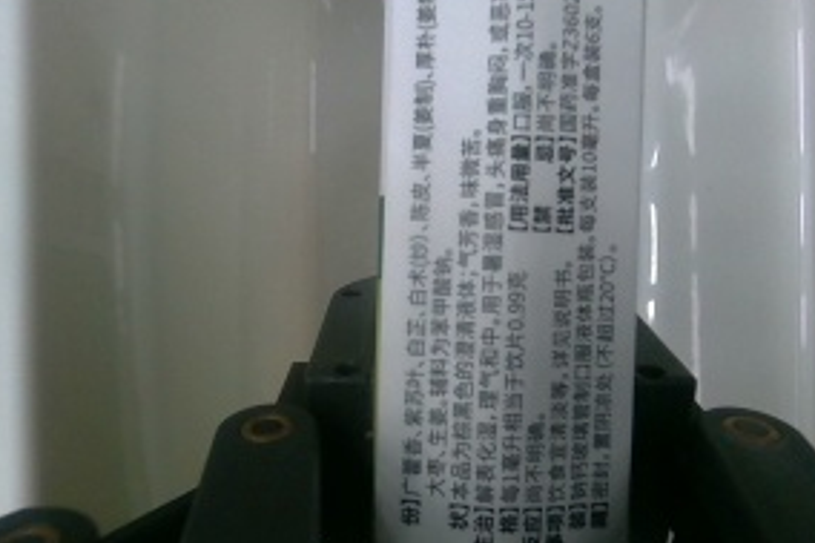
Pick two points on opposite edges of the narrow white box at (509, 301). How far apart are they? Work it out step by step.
True size ≈ 2.9 cm
Edges: (380, 298), (635, 304)
Apparent size = √((635 - 380)² + (304 - 298)²) = 255 px
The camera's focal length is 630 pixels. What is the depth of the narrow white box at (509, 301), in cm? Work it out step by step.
Depth = focal length · true size / apparent size = 630 · 2.9 / 255 = 7.2 cm
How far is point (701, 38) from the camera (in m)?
0.210
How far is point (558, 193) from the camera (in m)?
0.069
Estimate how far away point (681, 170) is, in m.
0.213
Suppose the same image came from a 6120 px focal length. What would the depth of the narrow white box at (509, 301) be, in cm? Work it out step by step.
Depth = focal length · true size / apparent size = 6120 · 2.9 / 255 = 69.6 cm
